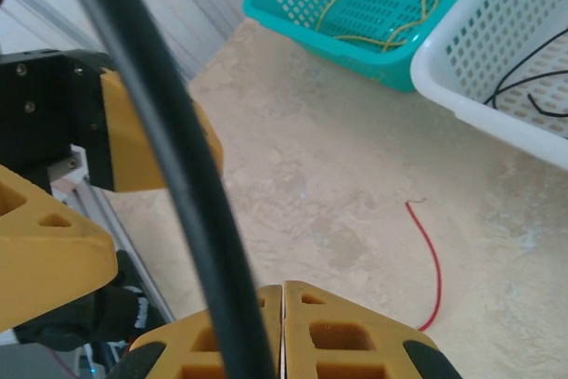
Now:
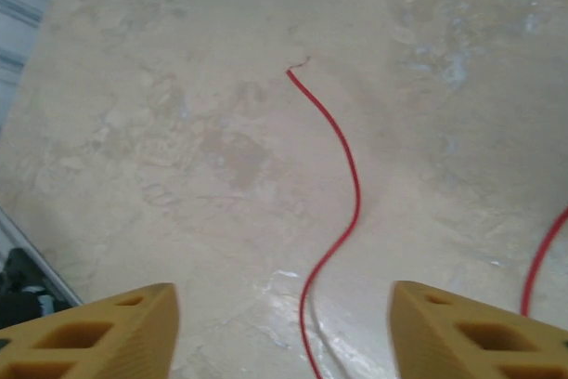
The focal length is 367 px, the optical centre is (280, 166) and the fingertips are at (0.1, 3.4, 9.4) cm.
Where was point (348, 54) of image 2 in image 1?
[448, 199]
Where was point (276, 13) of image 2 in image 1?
[395, 149]
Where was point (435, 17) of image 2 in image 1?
[520, 196]
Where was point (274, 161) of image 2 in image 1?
[370, 257]
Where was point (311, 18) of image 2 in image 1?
[424, 162]
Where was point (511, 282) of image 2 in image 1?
out of view
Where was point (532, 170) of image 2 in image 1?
out of view
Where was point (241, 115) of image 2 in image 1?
[351, 213]
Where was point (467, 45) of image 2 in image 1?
[540, 225]
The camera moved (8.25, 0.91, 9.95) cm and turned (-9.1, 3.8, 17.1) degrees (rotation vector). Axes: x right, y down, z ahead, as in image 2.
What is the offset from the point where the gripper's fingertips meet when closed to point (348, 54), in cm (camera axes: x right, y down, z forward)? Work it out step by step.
Same point in image 1: (448, 199)
Lens distortion: small
With the camera's turn undone = (448, 199) rotated by (9.1, -3.8, -17.1) degrees = (415, 95)
Disparity in x = 415 - 348 = 67 px
Pixels from centre = 415 - 280 = 135 px
Depth = (focal length · move right - pixels from centre · move ahead) / disparity = (367 · 8.25 - 135 · 9.95) / 67 = (3027.75 - 1343.25) / 67 = 1684.5 / 67 = 25.1 cm
Right of the camera = (x - centre x) · depth / focal length = (348 - 280) · 25.1 / 367 = 4.7 cm
Down from the camera = (y - centre y) · depth / focal length = (54 - 166) · 25.1 / 367 = -7.7 cm
Offset = (right, down, depth) - fingertips = (4.7, -7.7, 25.1) - (0.1, 3.4, 9.4) = (4.6, -11.1, 15.7) cm
Between the fingers? no
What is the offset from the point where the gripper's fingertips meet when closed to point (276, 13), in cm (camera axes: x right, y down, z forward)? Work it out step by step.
Same point in image 1: (395, 149)
Lens distortion: small
With the camera's turn undone = (395, 149) rotated by (9.1, -3.8, -17.1) degrees = (353, 61)
Disparity in x = 353 - 276 = 77 px
Pixels from centre = 353 - 280 = 73 px
Depth = (focal length · move right - pixels from centre · move ahead) / disparity = (367 · 8.25 - 73 · 9.95) / 77 = (3027.75 - 726.35) / 77 = 2301.4 / 77 = 29.9 cm
Right of the camera ≈ -0.4 cm
Down from the camera ≈ -12.6 cm
Offset = (right, down, depth) - fingertips = (-0.4, -12.6, 29.9) - (0.1, 3.4, 9.4) = (-0.5, -16.0, 20.5) cm
Between the fingers? no
